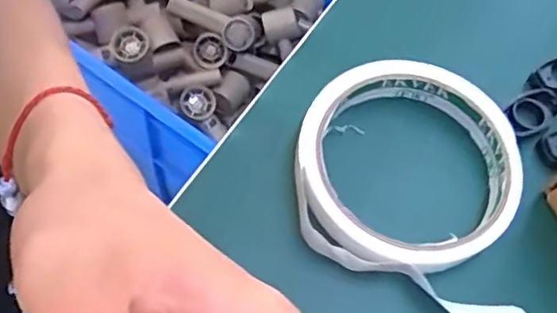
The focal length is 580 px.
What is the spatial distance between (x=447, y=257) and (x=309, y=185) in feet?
0.20

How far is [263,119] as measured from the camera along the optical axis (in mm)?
257

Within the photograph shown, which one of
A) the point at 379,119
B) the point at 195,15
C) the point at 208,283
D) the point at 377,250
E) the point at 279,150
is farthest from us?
the point at 195,15

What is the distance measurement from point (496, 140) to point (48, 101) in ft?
0.60

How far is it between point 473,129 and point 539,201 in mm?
43

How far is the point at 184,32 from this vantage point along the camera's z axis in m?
0.97

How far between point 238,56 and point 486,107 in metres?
0.75

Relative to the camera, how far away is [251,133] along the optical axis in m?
0.26

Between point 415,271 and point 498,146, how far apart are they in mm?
70

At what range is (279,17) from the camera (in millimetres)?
963

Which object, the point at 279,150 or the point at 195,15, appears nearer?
the point at 279,150

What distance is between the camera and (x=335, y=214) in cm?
22.8

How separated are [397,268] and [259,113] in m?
0.09

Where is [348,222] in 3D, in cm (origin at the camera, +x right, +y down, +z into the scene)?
(2.7, 2.6, 22.6)

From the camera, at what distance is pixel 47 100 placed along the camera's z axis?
0.21 metres

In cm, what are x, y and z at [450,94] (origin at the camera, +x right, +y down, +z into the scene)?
(7.7, -2.8, 26.1)

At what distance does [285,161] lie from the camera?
0.25m

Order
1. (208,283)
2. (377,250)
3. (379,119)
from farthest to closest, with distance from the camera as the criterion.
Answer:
(379,119)
(377,250)
(208,283)

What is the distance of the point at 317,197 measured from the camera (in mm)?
231

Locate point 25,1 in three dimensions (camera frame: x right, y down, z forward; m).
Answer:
(-0.122, -0.075, 0.279)

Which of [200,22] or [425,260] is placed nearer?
[425,260]

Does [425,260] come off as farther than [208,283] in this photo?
Yes

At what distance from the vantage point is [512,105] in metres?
0.27
